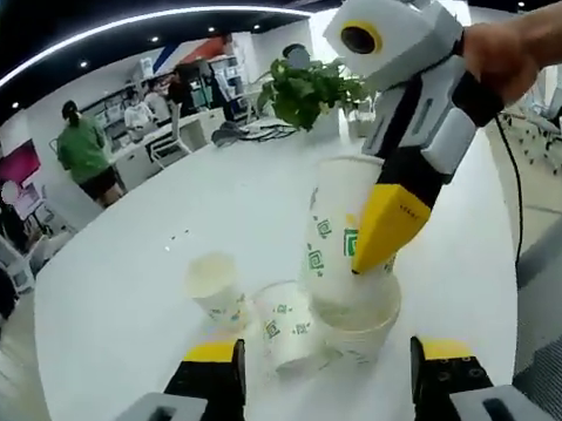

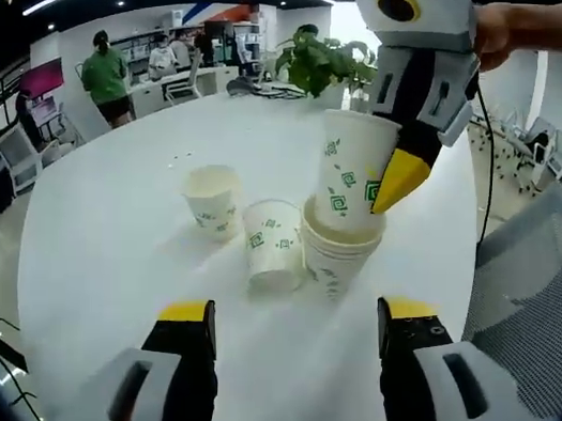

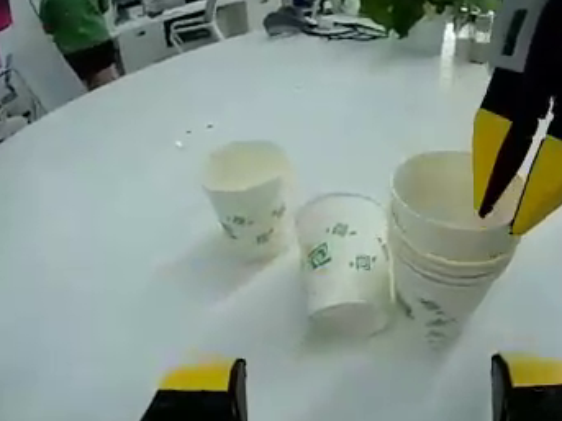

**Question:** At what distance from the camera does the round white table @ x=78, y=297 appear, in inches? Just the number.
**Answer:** 11.6

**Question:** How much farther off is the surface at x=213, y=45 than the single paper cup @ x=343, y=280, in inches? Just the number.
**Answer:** 32.3

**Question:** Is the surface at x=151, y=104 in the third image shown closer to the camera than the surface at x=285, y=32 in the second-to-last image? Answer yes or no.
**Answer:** Yes

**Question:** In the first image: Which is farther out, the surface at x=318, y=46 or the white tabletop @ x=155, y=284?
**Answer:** surface at x=318, y=46

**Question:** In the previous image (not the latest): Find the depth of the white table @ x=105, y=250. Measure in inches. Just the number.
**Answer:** 10.7

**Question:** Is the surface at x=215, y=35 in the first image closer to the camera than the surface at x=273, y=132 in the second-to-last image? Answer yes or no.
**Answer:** No

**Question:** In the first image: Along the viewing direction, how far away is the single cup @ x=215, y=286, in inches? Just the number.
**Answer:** 9.7

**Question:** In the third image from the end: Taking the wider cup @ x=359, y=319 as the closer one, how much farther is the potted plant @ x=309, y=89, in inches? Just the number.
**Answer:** 20.6

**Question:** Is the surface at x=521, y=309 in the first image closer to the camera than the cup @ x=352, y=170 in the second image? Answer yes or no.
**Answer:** No

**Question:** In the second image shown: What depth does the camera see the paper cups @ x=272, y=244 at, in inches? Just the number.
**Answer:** 8.6

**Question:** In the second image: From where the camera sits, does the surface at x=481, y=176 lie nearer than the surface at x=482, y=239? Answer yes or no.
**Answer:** No

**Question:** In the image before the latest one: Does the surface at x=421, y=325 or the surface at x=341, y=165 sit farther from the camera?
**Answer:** surface at x=341, y=165

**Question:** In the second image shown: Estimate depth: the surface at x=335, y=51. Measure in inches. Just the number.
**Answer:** 23.8

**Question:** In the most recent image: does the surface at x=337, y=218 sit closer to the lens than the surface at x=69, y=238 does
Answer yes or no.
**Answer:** Yes

